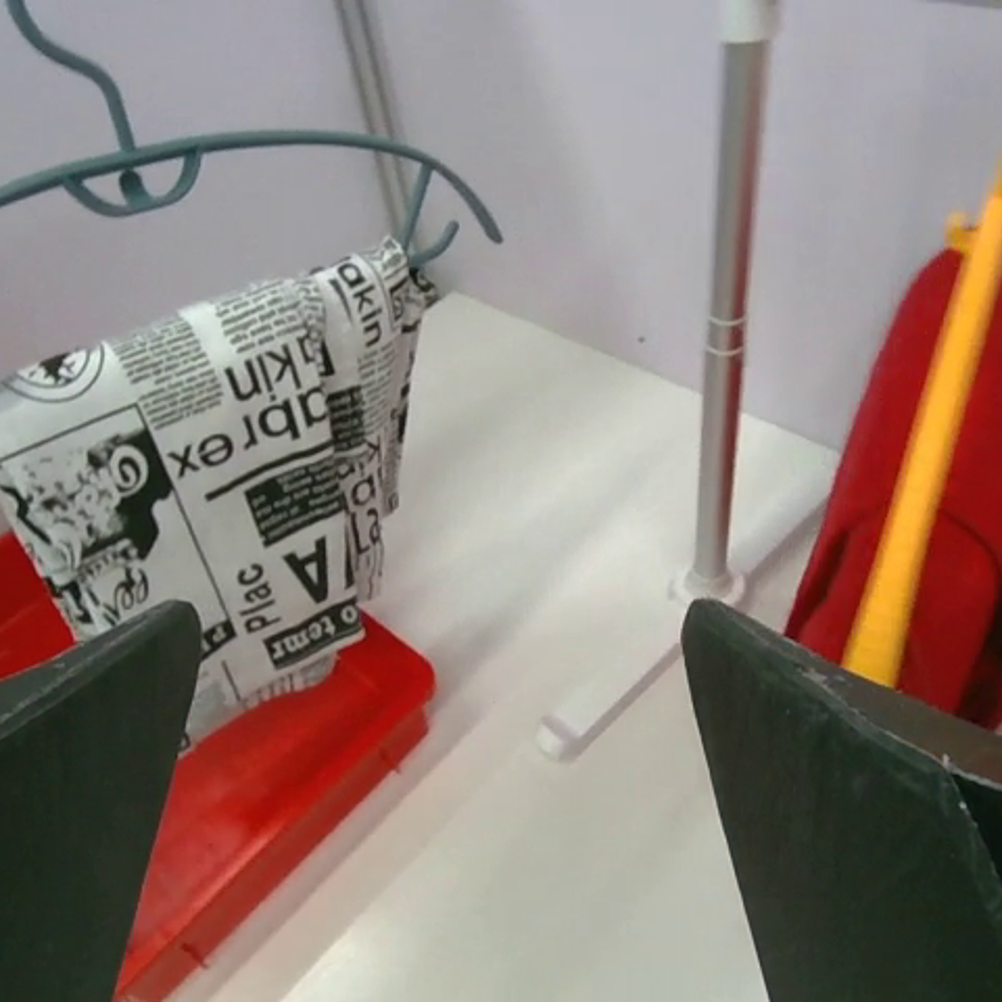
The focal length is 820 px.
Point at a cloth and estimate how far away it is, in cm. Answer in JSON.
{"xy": [205, 458], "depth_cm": 40.9}
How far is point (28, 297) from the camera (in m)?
0.757
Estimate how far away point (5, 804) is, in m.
0.086
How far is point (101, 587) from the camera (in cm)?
41.7
